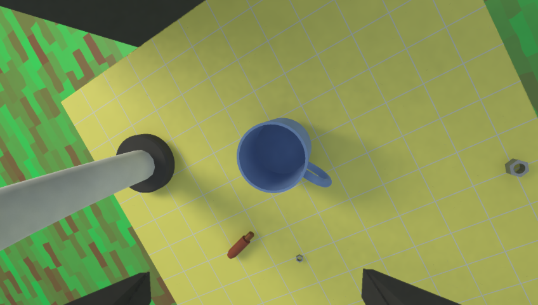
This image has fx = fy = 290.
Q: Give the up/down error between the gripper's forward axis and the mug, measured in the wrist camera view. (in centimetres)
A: up: 0.4
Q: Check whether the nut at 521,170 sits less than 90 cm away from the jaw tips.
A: Yes.
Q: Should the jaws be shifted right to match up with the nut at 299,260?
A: Yes.
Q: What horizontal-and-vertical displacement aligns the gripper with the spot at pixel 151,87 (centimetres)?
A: left: 15.9 / up: 10.4
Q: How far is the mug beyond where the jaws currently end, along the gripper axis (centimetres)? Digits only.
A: 29.1
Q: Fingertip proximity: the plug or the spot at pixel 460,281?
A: plug
